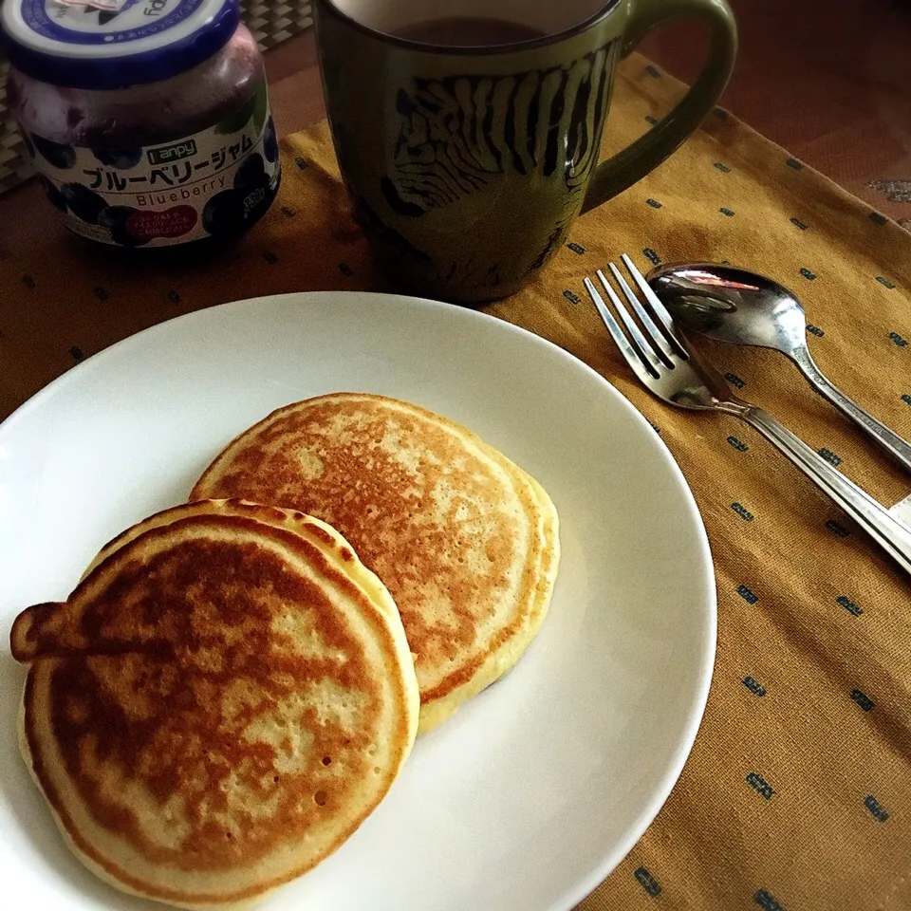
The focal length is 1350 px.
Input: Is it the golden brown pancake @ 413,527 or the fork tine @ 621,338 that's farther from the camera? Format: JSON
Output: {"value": "fork tine"}
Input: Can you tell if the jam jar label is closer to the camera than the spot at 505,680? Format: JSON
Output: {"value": false}
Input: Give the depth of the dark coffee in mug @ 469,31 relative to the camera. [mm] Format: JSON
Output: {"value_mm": 398}
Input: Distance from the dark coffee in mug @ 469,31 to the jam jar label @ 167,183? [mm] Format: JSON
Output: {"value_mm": 101}
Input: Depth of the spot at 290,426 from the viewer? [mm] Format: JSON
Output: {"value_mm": 381}
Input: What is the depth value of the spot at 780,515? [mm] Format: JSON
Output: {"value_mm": 389}
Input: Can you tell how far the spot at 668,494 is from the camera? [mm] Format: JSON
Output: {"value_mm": 369}
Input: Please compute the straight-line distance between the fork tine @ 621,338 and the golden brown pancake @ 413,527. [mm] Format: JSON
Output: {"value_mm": 109}
